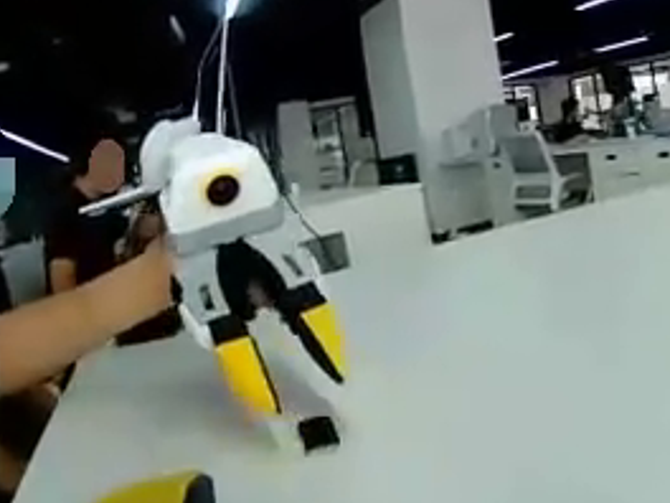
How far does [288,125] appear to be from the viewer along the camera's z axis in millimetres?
6241

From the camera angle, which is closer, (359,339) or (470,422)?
(470,422)

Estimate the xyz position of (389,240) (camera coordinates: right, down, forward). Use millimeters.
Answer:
(233, -49, 2292)

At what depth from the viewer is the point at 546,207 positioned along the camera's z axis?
3.35 metres

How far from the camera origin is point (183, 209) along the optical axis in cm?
28.9

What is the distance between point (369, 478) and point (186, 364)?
29.3cm

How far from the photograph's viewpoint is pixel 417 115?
15.418 ft

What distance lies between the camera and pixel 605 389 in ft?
0.82

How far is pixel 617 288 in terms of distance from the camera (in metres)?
0.40

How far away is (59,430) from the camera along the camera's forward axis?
37.9 cm

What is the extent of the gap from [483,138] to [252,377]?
423.9cm

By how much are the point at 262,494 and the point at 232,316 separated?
0.11 m

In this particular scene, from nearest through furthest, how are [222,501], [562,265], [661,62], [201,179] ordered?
[222,501]
[201,179]
[562,265]
[661,62]

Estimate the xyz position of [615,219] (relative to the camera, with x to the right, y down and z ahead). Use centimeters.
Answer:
(39.0, -4.6, 67.9)

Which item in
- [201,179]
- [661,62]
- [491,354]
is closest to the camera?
[201,179]

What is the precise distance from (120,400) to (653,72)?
5503mm

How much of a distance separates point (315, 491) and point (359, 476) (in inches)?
0.87

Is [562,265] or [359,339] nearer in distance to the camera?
[359,339]

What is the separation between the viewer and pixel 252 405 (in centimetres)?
29.9

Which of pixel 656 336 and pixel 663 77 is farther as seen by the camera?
pixel 663 77

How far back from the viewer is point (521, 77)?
5194 millimetres

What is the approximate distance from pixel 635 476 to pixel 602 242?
454mm

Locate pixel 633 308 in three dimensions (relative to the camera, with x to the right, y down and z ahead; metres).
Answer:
(0.215, 0.043, 0.347)
